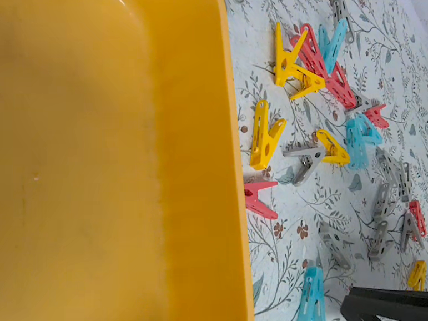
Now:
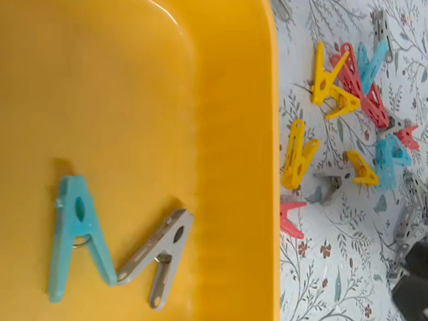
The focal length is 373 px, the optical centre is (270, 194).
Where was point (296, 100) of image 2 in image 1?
[258, 81]
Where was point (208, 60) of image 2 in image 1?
[159, 40]
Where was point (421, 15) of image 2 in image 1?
out of view
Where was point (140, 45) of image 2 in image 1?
[84, 27]
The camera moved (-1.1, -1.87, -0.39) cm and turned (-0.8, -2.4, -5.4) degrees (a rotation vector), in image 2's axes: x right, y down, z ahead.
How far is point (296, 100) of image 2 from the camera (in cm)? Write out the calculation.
Match in image 1: (258, 81)
Lens distortion: small, but non-square pixels can throw off triangulation
Depth ≈ 33.3 cm
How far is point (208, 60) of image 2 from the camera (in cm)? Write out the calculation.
Match in image 1: (159, 40)
Lens distortion: small, but non-square pixels can throw off triangulation
Depth ≈ 23.9 cm
